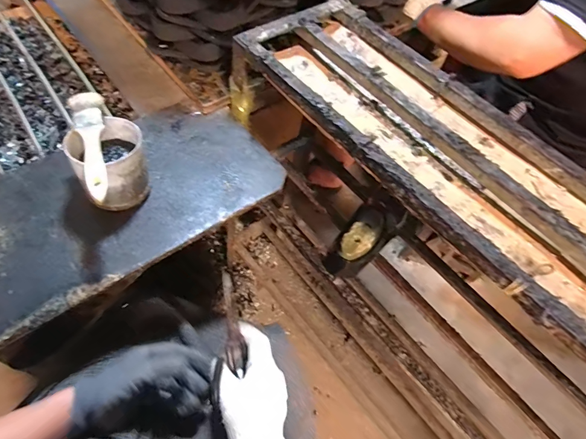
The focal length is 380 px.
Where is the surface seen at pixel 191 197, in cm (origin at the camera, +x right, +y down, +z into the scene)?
(-14.9, -3.2, 53.8)

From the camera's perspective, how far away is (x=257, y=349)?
0.466 m

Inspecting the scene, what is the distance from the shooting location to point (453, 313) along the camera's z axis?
4.534ft

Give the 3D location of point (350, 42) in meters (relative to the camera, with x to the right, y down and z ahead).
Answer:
(0.094, -0.295, 0.643)

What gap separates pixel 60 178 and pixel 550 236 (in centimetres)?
62.6

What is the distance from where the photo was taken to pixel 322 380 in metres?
1.132

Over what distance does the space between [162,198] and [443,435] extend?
0.873 m

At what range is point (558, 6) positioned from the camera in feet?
2.095

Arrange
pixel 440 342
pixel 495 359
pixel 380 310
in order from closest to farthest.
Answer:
pixel 380 310, pixel 440 342, pixel 495 359

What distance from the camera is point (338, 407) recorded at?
43.82 inches

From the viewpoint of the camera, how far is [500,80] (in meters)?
0.933

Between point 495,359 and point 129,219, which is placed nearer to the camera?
point 129,219

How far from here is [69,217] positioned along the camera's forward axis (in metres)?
0.485

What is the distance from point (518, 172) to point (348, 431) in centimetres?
87.4

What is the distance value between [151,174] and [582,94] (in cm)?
85.8

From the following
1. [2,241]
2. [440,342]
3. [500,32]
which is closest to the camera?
[2,241]

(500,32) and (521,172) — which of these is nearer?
(521,172)

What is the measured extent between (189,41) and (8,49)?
1.678 ft

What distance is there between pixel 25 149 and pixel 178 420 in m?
0.541

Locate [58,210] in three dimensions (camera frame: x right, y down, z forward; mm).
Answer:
(-321, -12, 489)

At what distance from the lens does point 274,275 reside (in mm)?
1283

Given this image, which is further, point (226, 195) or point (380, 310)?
point (380, 310)

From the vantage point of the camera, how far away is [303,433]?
2.023ft
